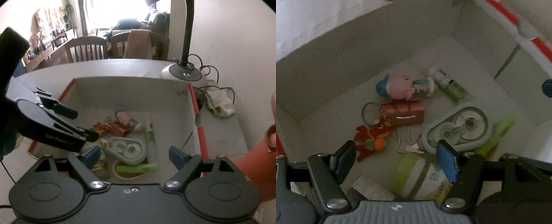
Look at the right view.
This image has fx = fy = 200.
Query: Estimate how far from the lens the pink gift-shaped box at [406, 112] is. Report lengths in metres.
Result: It's 0.228 m away.
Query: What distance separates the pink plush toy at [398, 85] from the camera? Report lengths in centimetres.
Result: Approximately 23.3 cm.
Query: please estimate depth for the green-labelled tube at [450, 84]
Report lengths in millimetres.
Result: It's roughly 258 mm from the lens.
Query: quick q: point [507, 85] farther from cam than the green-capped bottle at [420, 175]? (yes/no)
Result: Yes
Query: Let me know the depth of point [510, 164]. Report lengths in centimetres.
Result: 8.7 cm, roughly.
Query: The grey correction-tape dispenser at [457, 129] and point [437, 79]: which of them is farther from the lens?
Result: Point [437, 79] sits farther back.
